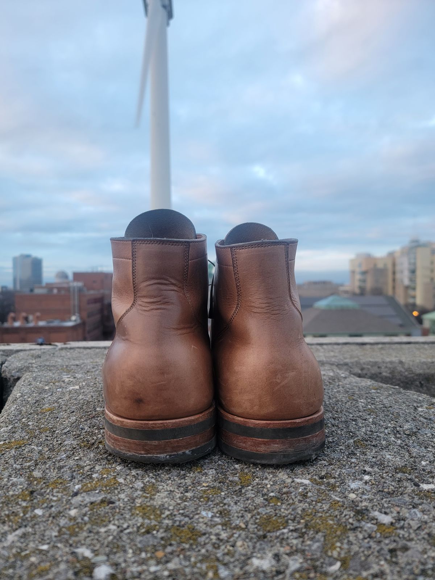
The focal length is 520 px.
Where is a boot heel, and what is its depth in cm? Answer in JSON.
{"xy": [160, 437], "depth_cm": 35.1}
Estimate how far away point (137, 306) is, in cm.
38.1
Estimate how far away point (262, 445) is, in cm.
35.6
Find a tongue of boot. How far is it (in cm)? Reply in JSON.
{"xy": [161, 226], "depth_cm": 40.9}
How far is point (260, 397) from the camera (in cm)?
36.1
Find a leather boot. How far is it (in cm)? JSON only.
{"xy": [160, 343], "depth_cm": 36.7}
